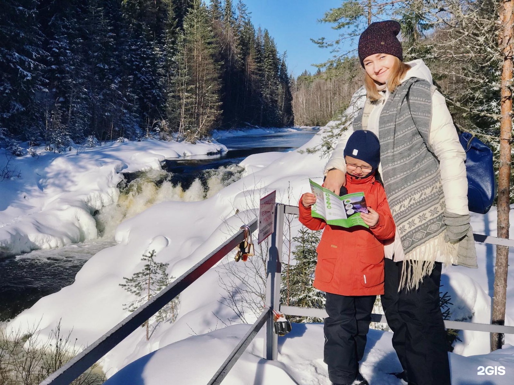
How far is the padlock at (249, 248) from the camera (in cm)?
188.5
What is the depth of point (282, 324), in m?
2.066
